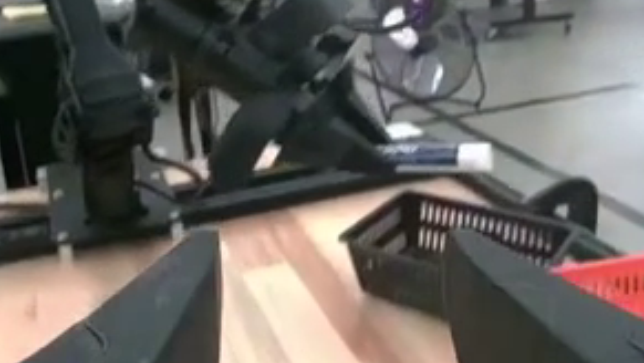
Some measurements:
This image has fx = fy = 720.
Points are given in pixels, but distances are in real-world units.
Question: Work out how far pixel (523, 1) is from pixel (383, 38).
Answer: 1.63 m

Question: From where the camera sits, does pixel (211, 257) lie nearer than pixel (523, 1)?
Answer: yes

Question: Is pixel (572, 173) more distant from the camera than 6 m?
Answer: no

Question: Which of the two, pixel (625, 264) or pixel (618, 118), is further from the camera?
Answer: pixel (618, 118)

Question: distance between pixel (211, 257) and pixel (572, 173)?
Answer: 2.97 m

Question: Tell me which of pixel (151, 253) and pixel (383, 38) sits nearer to the lens.
Answer: pixel (151, 253)

Question: Using depth, how far is pixel (151, 253) from pixel (625, 264)?
Answer: 0.40 m

